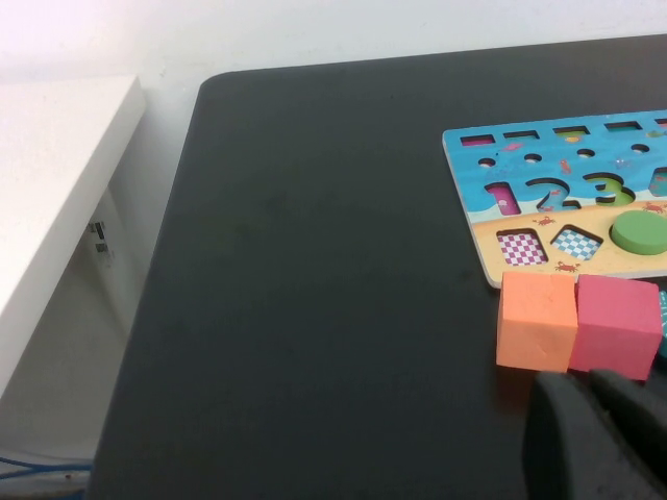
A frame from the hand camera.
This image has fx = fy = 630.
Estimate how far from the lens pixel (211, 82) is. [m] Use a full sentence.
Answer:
Pixel (211, 82) appears at a camera distance of 0.650 meters.
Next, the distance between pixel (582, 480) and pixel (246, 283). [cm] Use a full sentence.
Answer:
Pixel (582, 480) and pixel (246, 283) sit about 34.1 centimeters from each other.
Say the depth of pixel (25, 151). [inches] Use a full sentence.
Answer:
The distance from the camera to pixel (25, 151) is 21.1 inches.
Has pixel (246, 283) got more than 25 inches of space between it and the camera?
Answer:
no
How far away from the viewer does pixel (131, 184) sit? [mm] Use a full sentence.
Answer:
The range from the camera to pixel (131, 184) is 746 millimeters.
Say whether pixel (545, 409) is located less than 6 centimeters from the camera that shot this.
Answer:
no
